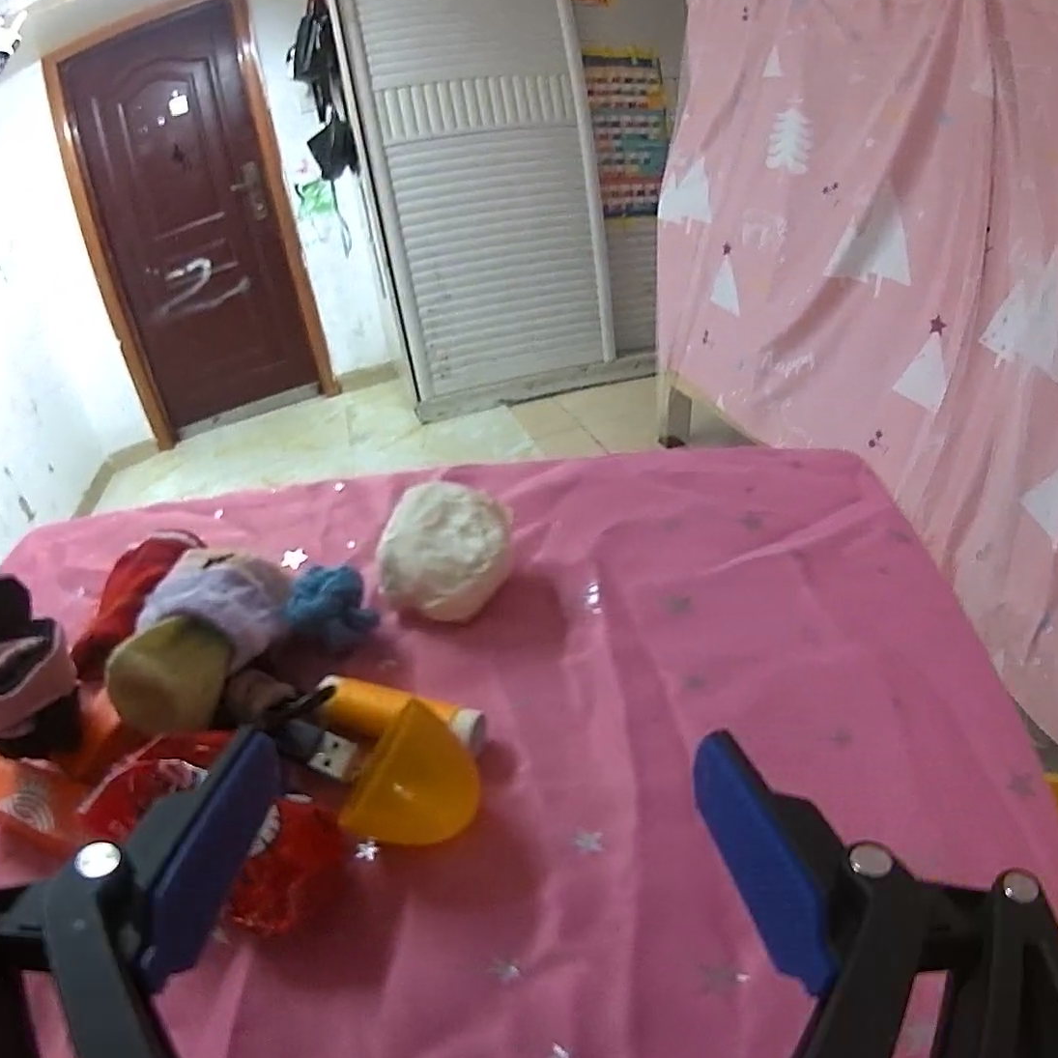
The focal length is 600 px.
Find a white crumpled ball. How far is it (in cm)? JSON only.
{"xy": [444, 552], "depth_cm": 21.7}
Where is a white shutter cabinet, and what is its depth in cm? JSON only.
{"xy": [494, 171], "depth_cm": 161.8}
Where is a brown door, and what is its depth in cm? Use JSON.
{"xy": [184, 189], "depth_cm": 184.7}
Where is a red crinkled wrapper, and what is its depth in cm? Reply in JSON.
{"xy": [281, 872], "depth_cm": 13.2}
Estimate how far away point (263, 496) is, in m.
0.33
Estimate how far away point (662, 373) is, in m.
1.63
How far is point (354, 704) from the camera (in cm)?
18.8
